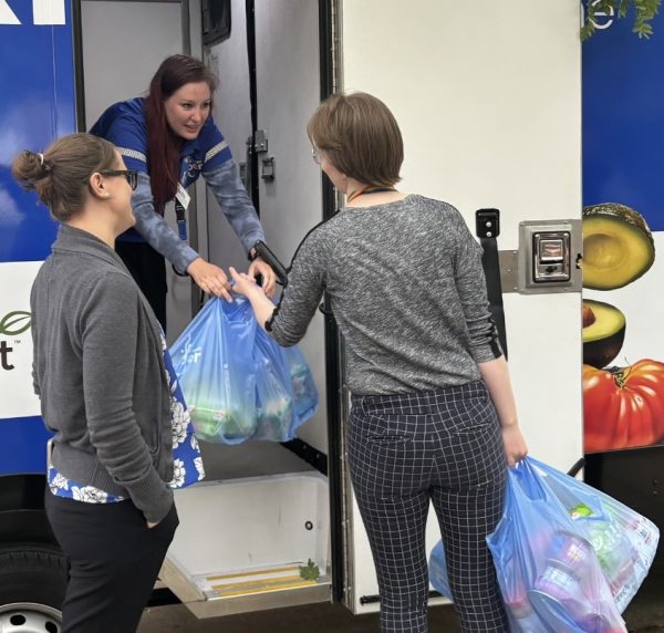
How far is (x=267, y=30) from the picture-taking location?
4.07 meters

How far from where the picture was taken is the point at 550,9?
3240mm

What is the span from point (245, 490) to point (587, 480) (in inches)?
45.4

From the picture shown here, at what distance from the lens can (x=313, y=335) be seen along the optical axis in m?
3.84

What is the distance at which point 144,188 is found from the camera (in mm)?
3170

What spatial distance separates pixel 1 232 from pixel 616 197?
1.96 m

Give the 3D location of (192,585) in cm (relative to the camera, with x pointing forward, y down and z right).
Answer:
(324, 84, -44)

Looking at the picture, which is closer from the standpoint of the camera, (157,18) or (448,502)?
(448,502)

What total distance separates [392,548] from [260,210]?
222cm

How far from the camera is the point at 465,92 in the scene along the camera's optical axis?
318cm

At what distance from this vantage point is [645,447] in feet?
11.4

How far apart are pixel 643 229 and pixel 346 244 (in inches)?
63.3

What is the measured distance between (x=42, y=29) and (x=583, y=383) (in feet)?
6.58

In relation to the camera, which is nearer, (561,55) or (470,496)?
(470,496)

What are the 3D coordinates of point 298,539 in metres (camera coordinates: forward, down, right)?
(3.57, 0.77, -0.12)

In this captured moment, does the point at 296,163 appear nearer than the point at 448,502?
No

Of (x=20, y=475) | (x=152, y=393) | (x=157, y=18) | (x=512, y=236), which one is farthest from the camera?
(x=157, y=18)

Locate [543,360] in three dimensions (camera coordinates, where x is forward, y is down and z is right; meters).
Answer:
(3.34, 0.14, 0.68)

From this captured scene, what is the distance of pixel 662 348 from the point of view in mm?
3502

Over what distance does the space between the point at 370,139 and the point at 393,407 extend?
0.58m

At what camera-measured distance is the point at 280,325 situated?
242 cm

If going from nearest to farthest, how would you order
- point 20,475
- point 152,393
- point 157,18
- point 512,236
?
point 152,393
point 20,475
point 512,236
point 157,18

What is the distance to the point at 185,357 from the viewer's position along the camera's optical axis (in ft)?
10.0
